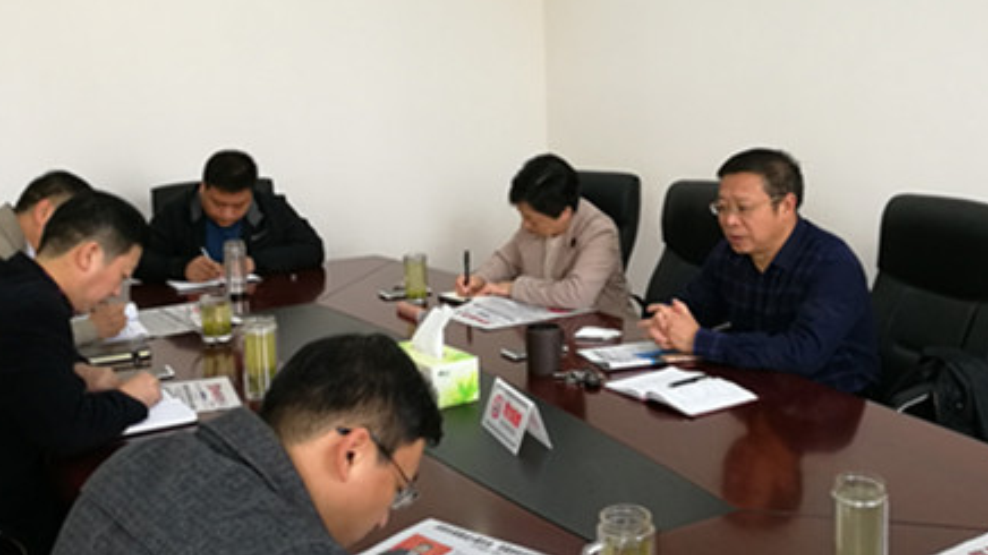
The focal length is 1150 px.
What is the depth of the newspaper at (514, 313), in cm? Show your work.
Edges: (451, 315), (577, 315)
True size ≈ 37.1 cm
Size in the image = 577 - 451 = 126 px
Distance from the camera = focal length × true size / size in the image = 1150 × 37.1 / 126 = 338.6 cm
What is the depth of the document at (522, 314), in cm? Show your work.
Edges: (451, 313), (578, 314)
True size ≈ 37.3 cm
Size in the image = √((578 - 451)² + (314 - 313)²) = 127 px
Distance from the camera = focal length × true size / size in the image = 1150 × 37.3 / 127 = 337.8 cm
